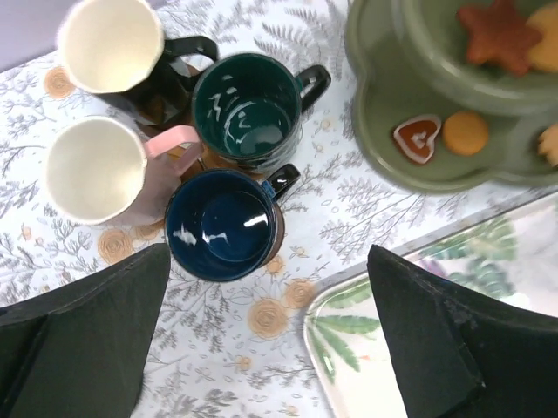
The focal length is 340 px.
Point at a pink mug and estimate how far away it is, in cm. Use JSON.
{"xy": [103, 176], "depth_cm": 28.9}
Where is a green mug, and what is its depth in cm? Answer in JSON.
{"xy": [248, 100], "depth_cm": 34.3}
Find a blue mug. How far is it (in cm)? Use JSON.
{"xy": [221, 219], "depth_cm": 35.0}
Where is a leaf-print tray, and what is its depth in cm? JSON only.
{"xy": [502, 257], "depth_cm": 32.6}
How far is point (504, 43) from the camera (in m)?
0.192
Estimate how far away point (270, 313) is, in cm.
34.9
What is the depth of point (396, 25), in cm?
21.5
